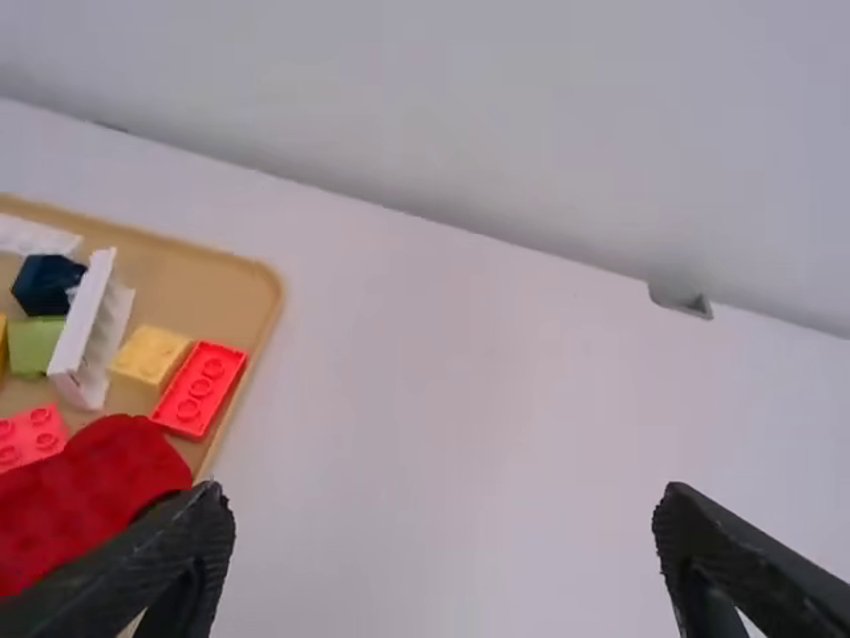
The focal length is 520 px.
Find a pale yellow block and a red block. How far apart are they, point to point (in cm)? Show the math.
Pale yellow block: pixel (153, 356), depth ≈ 31.1 cm
Red block: pixel (201, 390), depth ≈ 31.6 cm
Gap across the image ≈ 3.4 cm
Depth gap = 31.6 − 31.1 = 0.5 cm
Total distance = √(gap across the image² + depth gap²) = √(3.4² + 0.5²) = 3.4 cm
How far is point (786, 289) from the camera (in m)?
0.530
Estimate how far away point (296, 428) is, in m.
0.326
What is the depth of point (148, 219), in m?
0.410
